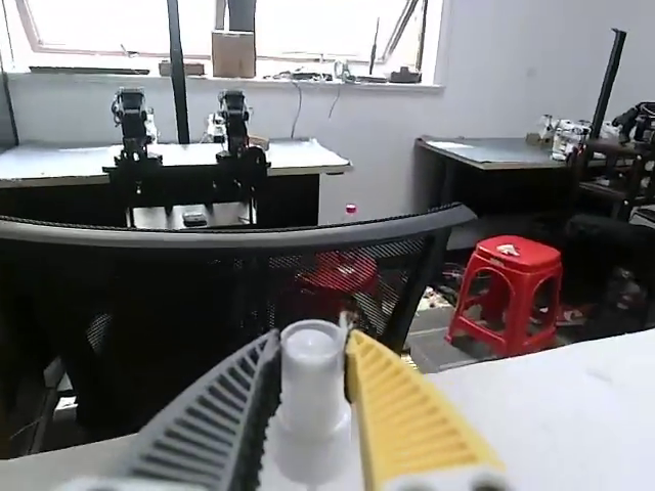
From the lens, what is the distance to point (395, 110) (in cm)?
251.0

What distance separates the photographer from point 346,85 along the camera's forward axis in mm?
2410

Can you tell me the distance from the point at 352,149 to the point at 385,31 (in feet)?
2.163

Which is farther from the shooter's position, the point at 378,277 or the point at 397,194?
the point at 397,194

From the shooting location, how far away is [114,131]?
2267mm

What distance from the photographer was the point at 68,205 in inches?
69.47

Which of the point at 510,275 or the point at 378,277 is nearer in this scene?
the point at 378,277

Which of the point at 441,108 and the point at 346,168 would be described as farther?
the point at 441,108

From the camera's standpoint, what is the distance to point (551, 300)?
1.733 meters

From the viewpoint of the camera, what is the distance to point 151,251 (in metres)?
0.502

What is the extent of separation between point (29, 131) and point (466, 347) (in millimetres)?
2191

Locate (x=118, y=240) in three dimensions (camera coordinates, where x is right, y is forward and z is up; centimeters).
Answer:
(-22.2, 48.8, 0.3)

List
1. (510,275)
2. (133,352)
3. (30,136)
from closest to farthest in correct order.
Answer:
(133,352)
(510,275)
(30,136)

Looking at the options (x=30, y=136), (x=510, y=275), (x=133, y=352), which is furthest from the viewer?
(x=30, y=136)

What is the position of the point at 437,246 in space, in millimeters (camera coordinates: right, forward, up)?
(140, 588, -3)

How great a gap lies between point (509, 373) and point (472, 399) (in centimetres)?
6.8

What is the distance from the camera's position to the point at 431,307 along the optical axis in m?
2.056

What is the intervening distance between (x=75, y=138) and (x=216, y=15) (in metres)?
0.918

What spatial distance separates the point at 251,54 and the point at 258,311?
6.592ft

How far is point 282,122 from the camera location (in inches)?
94.18

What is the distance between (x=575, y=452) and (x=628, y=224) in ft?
5.326

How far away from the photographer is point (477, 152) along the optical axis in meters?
2.257

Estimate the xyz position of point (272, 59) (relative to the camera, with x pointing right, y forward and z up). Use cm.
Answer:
(-29.2, 243.7, 96.8)
